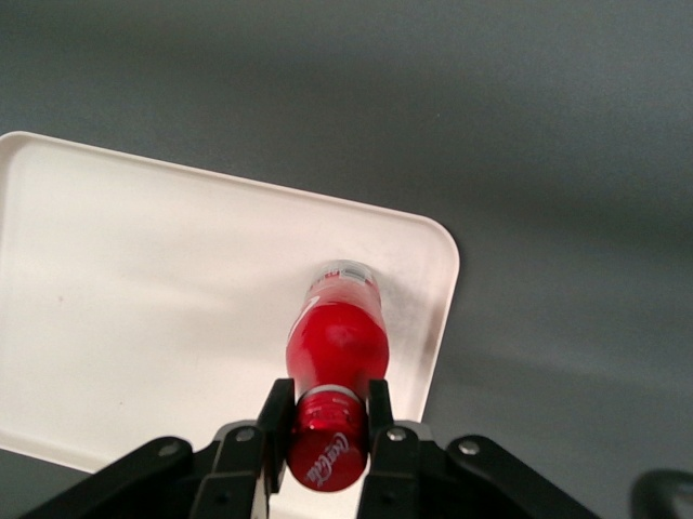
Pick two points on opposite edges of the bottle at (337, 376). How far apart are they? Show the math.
True size ≈ 3.9 cm
Endpoints: (291, 376), (382, 376)
Size in pixels = 382 − 291 = 91 px
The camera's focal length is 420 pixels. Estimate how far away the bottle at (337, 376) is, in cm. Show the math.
Distance from the camera = focal length × true size ÷ size in pixels = 420 × 3.9 ÷ 91 = 18.0 cm
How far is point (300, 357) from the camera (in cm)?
17.3
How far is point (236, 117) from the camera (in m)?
0.31
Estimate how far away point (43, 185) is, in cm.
32.4
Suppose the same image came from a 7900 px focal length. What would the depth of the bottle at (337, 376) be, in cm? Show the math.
Distance from the camera = focal length × true size ÷ size in pixels = 7900 × 3.9 ÷ 91 = 338.6 cm
